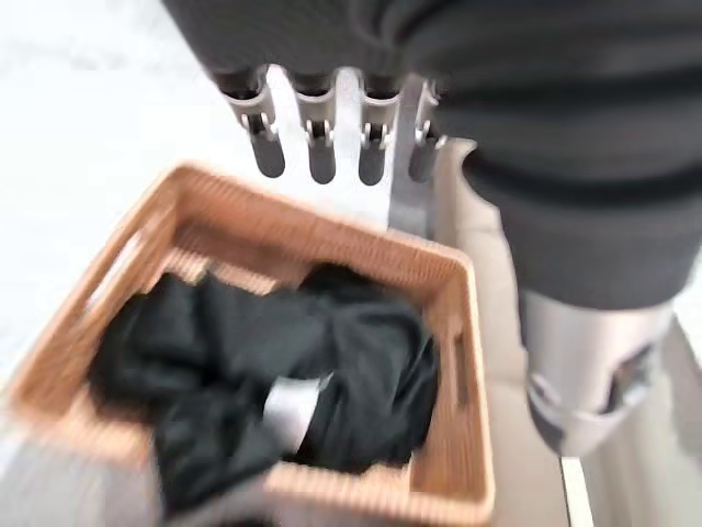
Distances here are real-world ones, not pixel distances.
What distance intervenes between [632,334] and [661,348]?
12.82 inches

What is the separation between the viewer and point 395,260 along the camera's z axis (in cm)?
43.5

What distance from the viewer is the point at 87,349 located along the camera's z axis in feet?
1.000

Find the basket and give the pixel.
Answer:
(461,361)

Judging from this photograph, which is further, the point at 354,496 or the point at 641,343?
the point at 354,496

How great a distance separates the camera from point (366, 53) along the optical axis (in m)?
0.066

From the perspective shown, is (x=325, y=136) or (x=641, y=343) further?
(x=325, y=136)

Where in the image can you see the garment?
(274, 373)

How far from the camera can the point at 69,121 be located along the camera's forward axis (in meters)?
0.652

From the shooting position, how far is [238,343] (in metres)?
0.306

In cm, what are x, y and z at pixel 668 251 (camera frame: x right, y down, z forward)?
(6.0, -0.6, 6.7)

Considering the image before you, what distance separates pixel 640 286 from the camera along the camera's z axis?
0.253 feet

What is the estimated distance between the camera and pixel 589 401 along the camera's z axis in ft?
0.394

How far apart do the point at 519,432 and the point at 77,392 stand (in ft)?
1.390

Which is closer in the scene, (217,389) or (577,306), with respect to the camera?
(577,306)

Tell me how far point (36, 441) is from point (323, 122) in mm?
536

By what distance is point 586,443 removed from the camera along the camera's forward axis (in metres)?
0.139

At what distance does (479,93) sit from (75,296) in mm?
335

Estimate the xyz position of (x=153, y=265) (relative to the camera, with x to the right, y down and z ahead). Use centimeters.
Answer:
(-23.4, -1.9, 38.8)
